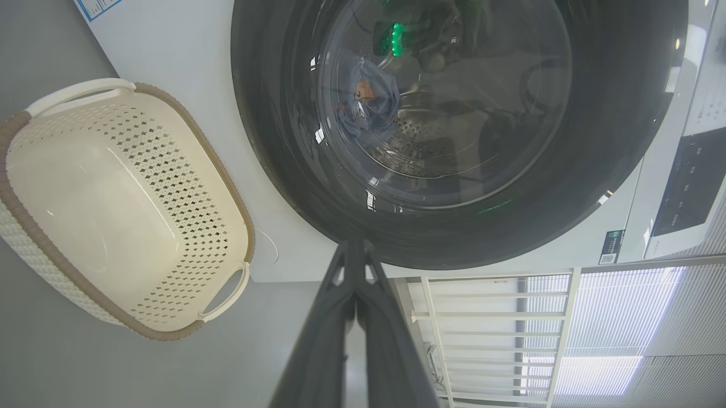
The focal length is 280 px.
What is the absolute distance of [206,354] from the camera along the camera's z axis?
1.611 ft

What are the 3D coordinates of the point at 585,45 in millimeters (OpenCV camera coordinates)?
(214, -148, 258)

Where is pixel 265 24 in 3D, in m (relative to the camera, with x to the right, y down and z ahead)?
(-0.105, -0.187, 0.292)

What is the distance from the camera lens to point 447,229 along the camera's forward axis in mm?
395

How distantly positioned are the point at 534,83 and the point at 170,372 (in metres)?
0.653

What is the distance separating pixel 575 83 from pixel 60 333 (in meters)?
0.652

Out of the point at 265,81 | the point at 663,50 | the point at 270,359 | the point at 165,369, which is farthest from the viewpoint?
the point at 270,359

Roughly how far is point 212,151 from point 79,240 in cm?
20.6

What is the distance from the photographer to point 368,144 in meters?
0.437

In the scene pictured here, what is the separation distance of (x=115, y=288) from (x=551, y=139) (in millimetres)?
605

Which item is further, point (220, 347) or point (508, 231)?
point (220, 347)

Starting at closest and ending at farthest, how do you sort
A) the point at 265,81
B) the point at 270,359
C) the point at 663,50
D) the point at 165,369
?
the point at 663,50
the point at 265,81
the point at 165,369
the point at 270,359

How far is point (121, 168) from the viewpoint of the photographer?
40.7 cm

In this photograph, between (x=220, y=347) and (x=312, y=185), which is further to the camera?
(x=220, y=347)

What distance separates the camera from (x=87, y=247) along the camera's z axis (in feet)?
1.170

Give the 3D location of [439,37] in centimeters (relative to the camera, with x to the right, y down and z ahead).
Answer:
(9.4, -19.8, 33.8)

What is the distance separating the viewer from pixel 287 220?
1.570 ft

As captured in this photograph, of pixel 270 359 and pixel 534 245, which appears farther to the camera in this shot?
pixel 270 359

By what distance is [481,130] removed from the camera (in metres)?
0.353

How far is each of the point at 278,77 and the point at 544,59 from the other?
293mm

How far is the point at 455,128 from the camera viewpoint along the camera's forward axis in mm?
375

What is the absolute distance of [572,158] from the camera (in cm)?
31.2

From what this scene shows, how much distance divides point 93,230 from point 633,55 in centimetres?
65.5
